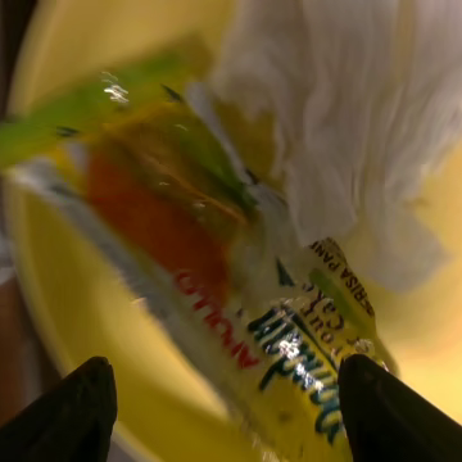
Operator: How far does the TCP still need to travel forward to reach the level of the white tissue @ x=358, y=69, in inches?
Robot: 1.8 in from the fingertips.
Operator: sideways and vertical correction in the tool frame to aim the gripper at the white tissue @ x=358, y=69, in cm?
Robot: Shift 3.6 cm right and 6.2 cm up.
